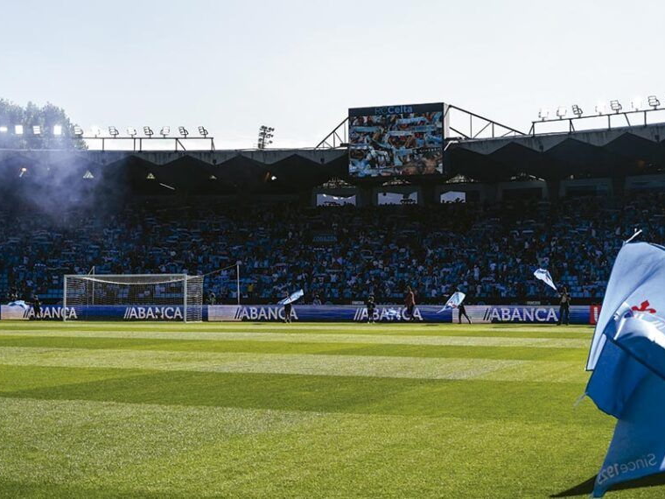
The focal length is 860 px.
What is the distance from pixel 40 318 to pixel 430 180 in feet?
84.1

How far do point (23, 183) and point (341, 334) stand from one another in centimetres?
3738

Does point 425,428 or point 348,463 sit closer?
point 348,463

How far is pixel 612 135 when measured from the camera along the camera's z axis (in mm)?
45565

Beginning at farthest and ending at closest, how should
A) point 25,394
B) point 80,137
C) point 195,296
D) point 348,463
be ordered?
point 80,137 → point 195,296 → point 25,394 → point 348,463

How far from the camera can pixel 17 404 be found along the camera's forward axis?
1205 cm

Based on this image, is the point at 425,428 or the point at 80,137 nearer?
the point at 425,428

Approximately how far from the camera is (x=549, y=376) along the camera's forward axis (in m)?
15.3

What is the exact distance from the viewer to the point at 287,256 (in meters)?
53.9

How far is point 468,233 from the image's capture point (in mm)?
52904

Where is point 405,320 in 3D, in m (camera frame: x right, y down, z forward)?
(3.48, 3.40, 41.17)

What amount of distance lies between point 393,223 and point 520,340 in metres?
30.8

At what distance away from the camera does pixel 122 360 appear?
18925 millimetres

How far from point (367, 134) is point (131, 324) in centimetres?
1897

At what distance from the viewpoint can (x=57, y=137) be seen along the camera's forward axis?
56.5 m

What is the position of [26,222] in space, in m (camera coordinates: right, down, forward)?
(-21.00, -1.83, 59.46)

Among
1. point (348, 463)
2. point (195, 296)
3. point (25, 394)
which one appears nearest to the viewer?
point (348, 463)

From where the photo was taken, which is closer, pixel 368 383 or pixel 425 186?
pixel 368 383

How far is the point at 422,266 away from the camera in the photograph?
5067 centimetres

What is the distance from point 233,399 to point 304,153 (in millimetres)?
39607

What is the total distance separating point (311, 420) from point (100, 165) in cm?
4585

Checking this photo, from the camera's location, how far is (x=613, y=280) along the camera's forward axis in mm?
7162

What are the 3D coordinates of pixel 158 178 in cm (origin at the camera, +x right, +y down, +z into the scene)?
(-1133, -465, 5645)
